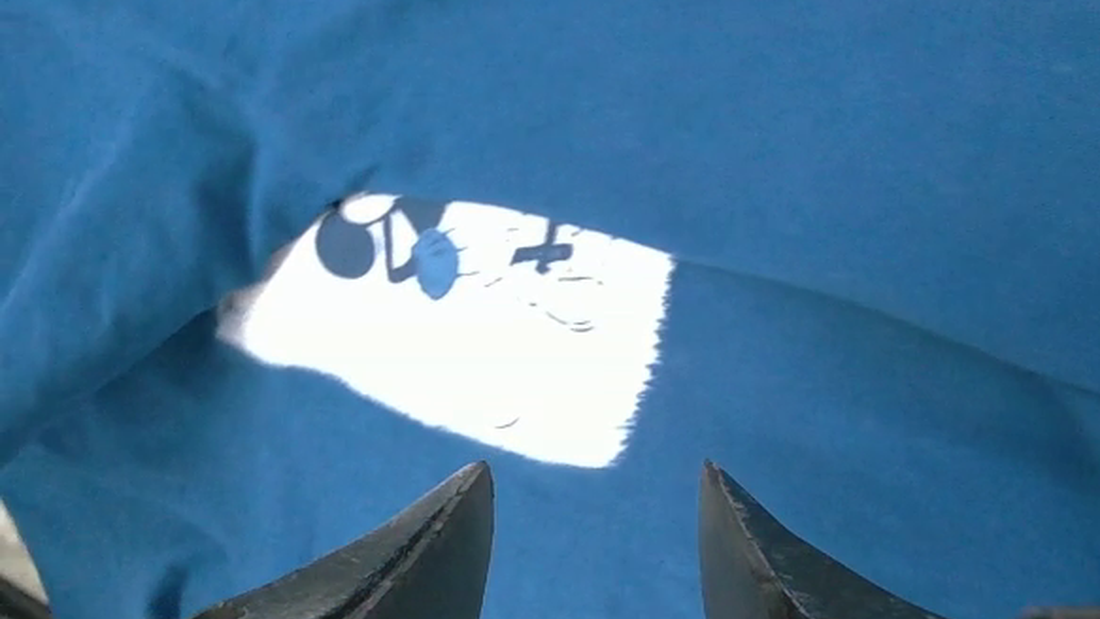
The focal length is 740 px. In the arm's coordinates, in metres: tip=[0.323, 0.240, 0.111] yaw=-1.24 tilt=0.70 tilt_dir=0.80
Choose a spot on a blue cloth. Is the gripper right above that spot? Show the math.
Blue cloth: at (916, 163)
Spot straight below the gripper: (711, 377)
Error right in the image ≈ 0.055 m
Error up in the image ≈ 0.064 m
Image right, in the arm's axes = (cos(yaw), sin(yaw)) = (cos(-1.24), sin(-1.24)) = (0.325, -0.946)
Image up, in the arm's axes = (-sin(yaw), cos(yaw)) = (0.946, 0.325)
Move = error right × image right + error up × image up = 0.055 × (0.325, -0.946) + 0.064 × (0.946, 0.325) = (0.078, -0.031) m
New position = tip + move = (0.323, 0.240) + (0.078, -0.031) = (0.401, 0.209) m
Distance to move = √(0.078² + (-0.031)²) = 0.084 m
Lined up (within 0.02 m)? 0.084 ≥ 0.02, so no
